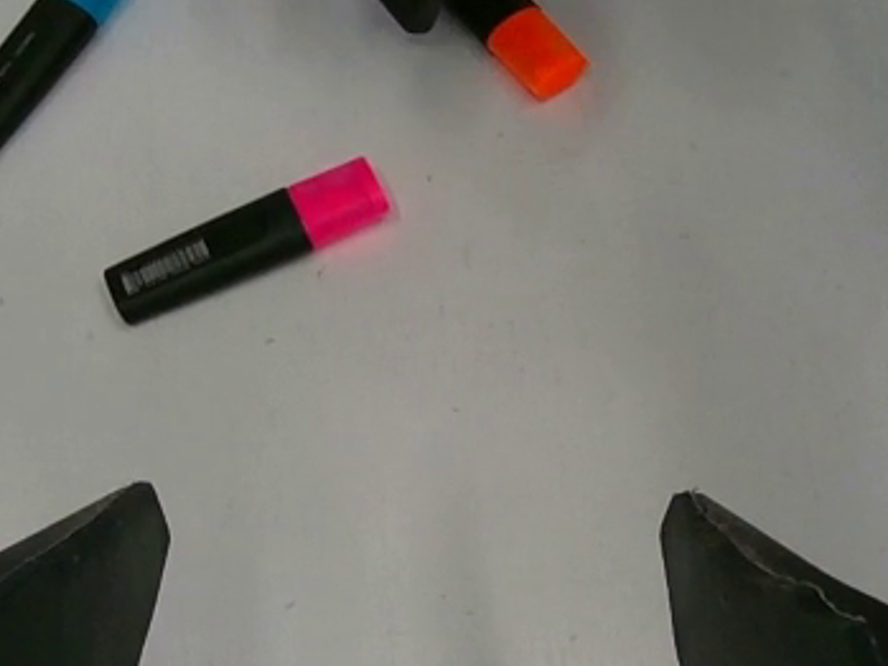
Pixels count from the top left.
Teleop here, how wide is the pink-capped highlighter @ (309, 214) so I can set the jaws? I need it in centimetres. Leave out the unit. 2.4
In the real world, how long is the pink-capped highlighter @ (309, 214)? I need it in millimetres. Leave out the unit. 104
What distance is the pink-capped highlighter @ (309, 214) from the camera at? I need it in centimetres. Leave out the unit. 35.9
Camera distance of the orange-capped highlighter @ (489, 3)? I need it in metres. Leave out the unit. 0.395
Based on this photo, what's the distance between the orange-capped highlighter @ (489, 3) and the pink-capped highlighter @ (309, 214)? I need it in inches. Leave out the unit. 4.7
